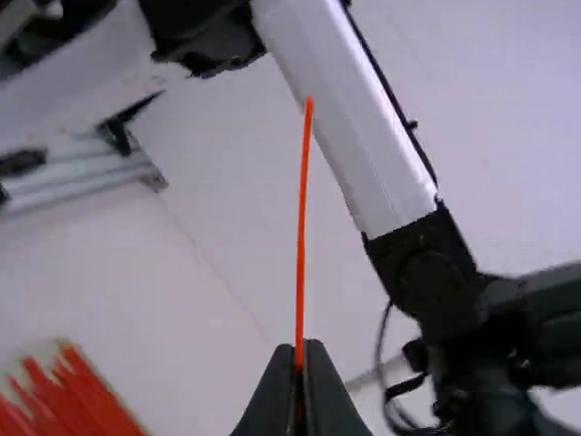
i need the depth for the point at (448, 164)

roughly 30.3 inches

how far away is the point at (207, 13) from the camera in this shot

roughly 9.9 inches

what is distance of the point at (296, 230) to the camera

roughly 33.8 inches

